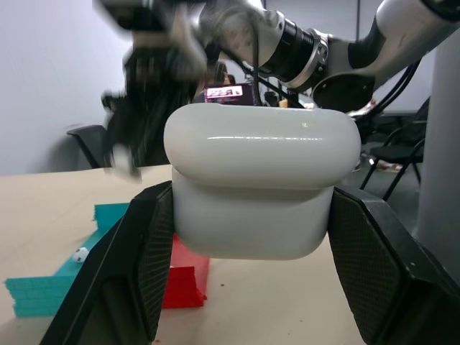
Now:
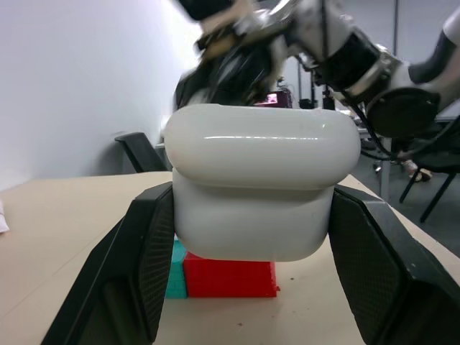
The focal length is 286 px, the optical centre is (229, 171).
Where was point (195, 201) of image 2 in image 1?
moved
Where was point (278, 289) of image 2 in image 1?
[205, 298]
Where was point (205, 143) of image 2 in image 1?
moved
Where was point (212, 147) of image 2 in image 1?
moved
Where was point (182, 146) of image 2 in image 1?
moved
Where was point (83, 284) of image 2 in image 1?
on the gripper
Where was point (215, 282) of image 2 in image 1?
hidden
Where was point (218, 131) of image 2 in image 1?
moved
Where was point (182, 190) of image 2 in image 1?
on the gripper
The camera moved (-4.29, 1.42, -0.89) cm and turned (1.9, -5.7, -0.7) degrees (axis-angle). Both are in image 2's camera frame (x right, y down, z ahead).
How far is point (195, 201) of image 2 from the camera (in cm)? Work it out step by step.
In image 1: it moved, so can't triangulate
Depth ≈ 8.5 cm
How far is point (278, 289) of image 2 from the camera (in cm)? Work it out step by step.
In image 1: (205, 298)
Lens distortion: small
With the camera's turn undone = (205, 298) rotated by (-1.9, 5.7, 0.7) degrees = (232, 309)
Disparity in x = 232 - 278 = -46 px
Pixels from centre = 232 - 229 = 3 px
Depth = (focal length · move right - pixels from centre · move ahead) / disparity = (286 · (-4.29) - 3 · (-0.89)) / (-46) = (-1226.94 - (-2.67)) / (-46) = -1224.27 / (-46) = 26.6 cm
